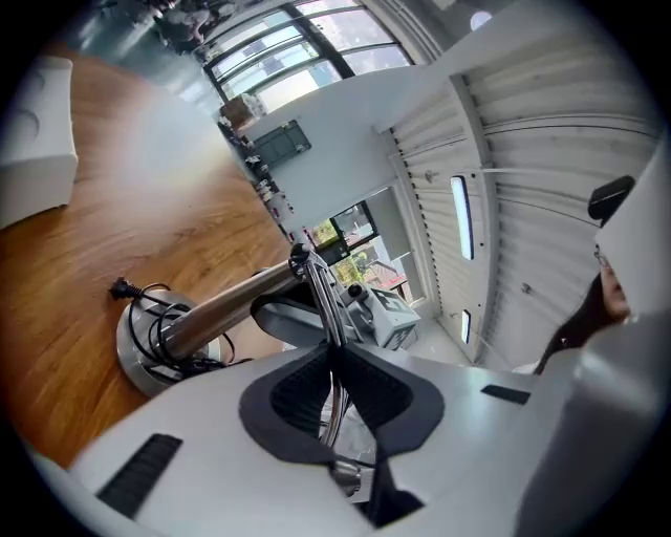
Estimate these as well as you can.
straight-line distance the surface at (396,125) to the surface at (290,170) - 220 cm.
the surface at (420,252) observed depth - 381 cm.
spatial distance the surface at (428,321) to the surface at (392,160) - 485 cm.
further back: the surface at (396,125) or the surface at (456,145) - The surface at (396,125).
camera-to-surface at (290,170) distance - 274 cm.
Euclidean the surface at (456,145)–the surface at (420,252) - 273 cm.
